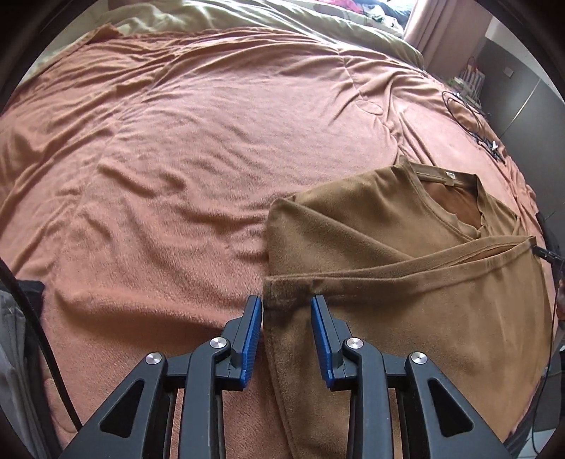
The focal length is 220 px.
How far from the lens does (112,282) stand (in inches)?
4.72

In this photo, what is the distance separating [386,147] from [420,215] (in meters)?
0.117

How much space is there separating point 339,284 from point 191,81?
1.248 ft

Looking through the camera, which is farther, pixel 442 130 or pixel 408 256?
pixel 442 130

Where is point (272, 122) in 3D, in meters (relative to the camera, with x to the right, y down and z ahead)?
(-0.014, -0.143, 0.230)

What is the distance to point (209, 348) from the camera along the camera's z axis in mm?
72

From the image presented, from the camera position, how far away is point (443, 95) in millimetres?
422

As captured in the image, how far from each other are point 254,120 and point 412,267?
0.227 metres

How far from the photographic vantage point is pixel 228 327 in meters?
0.087

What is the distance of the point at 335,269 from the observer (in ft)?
0.461

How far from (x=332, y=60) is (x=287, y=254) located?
468 mm

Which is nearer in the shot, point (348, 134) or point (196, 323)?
point (196, 323)

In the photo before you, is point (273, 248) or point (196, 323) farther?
point (273, 248)

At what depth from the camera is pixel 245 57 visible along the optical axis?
0.301 m

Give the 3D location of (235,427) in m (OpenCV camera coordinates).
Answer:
(-0.028, 0.109, 0.092)

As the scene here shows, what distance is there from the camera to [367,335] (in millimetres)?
126

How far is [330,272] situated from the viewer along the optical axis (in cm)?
13.1

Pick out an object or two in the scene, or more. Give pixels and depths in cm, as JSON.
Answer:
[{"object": "brown T-shirt", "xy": [406, 282], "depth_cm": 13.8}]
